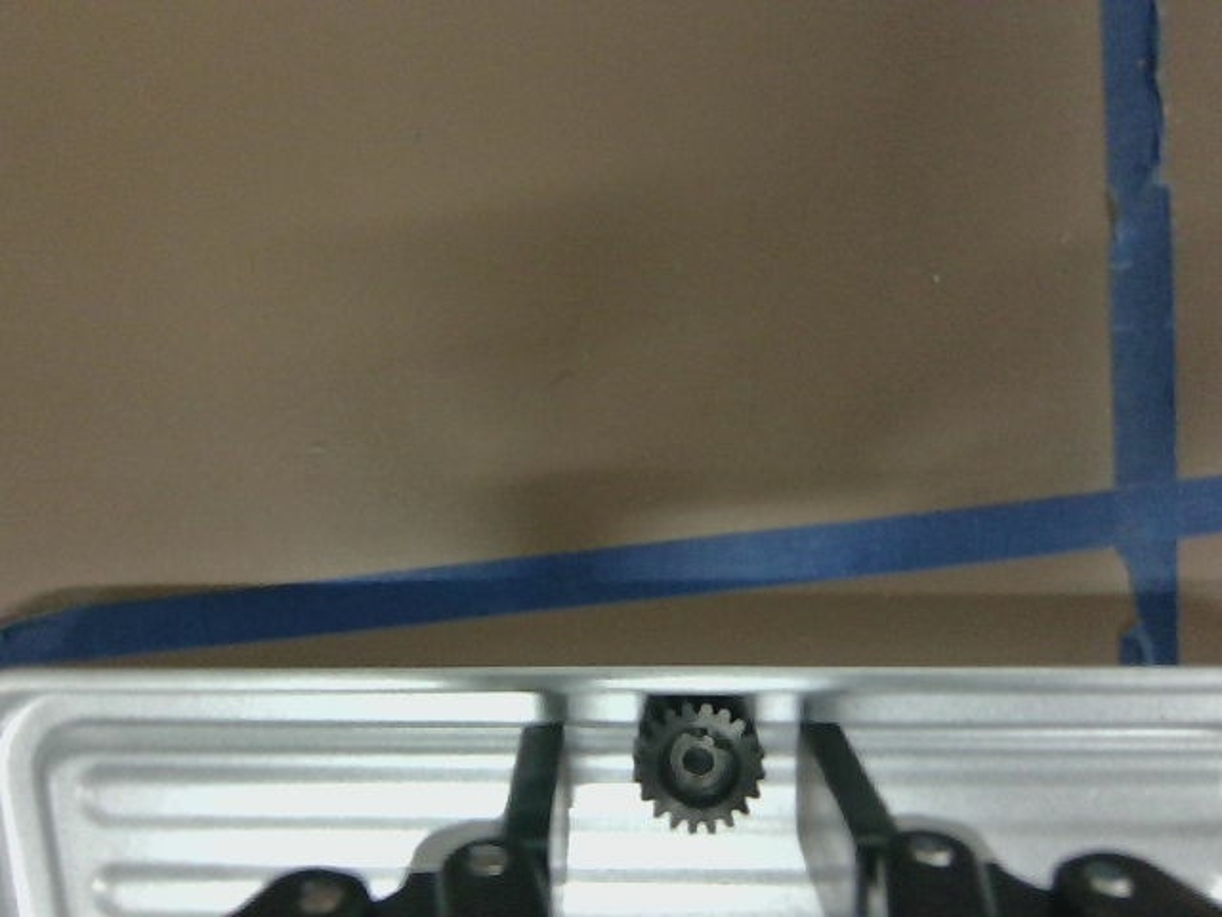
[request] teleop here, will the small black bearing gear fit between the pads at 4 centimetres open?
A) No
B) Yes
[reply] B) Yes
